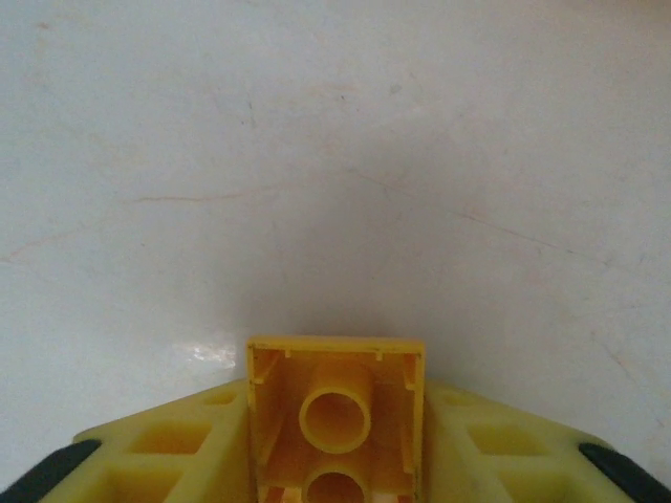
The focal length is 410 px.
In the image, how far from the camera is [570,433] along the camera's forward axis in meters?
0.07

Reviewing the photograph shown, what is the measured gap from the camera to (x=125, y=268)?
0.331 feet

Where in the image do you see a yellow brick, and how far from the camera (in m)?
[336,403], 0.086 m

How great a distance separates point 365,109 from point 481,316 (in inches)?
2.06

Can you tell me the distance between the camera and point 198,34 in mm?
90

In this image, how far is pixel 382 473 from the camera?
8.2 cm

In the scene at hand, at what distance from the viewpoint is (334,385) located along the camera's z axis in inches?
3.00

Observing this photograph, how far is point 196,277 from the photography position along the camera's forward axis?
99 millimetres

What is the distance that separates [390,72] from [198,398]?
7.7 cm

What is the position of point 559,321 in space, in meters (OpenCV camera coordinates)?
(0.050, 0.015, 0.090)

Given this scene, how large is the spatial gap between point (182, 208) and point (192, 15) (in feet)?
0.14

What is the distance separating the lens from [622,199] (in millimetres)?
85

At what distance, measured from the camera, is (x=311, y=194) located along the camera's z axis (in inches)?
3.64

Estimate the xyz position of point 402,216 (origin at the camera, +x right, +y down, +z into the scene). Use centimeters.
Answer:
(1.5, -0.8, 9.1)

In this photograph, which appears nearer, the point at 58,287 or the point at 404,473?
the point at 404,473

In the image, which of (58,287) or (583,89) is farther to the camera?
(58,287)

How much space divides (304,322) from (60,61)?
84 millimetres
